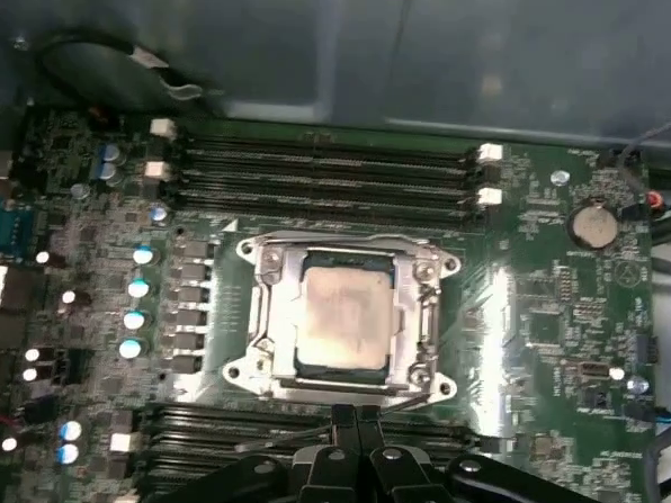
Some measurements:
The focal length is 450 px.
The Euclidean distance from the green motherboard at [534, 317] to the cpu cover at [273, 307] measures 12 centimetres.
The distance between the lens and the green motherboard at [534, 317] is 21 centimetres.
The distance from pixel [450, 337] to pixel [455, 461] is 9 centimetres.
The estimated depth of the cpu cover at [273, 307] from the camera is 20 centimetres.
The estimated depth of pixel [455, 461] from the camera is 11 centimetres.
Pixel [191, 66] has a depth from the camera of 18 centimetres.
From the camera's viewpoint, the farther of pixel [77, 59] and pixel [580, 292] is pixel [580, 292].
